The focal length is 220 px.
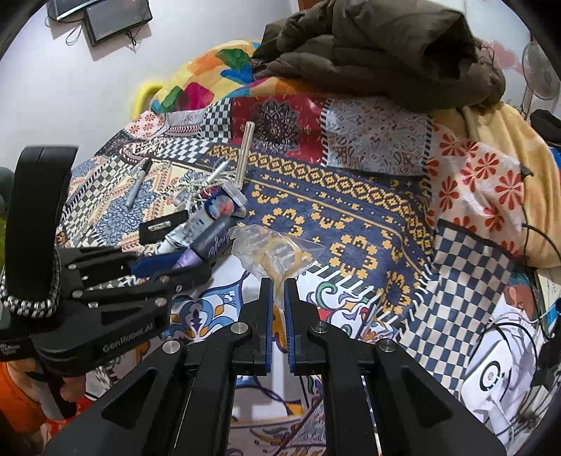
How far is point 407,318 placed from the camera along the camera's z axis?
165mm

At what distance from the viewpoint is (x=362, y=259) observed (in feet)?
0.553

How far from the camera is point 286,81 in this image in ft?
1.009

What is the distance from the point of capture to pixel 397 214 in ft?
0.617

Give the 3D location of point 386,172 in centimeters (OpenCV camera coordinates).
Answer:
(14.9, -7.9, 25.2)

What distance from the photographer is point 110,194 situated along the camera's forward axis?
1.044 ft

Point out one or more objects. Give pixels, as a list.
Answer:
- dark brown jacket [379,53]
- crumpled clear plastic bag [275,247]

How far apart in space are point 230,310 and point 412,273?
0.594 feet

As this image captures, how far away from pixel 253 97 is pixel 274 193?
0.759ft

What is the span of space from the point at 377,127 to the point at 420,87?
9.2 cm

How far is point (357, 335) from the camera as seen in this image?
135 mm

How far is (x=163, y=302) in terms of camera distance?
0.351 ft

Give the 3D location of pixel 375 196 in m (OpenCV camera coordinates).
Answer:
(0.105, -0.037, 0.205)

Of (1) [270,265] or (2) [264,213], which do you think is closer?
(1) [270,265]

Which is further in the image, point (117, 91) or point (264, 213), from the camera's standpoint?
point (117, 91)

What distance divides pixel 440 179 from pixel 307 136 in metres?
0.207

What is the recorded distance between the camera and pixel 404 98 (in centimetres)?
20.5

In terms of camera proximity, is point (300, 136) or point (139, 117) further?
point (139, 117)
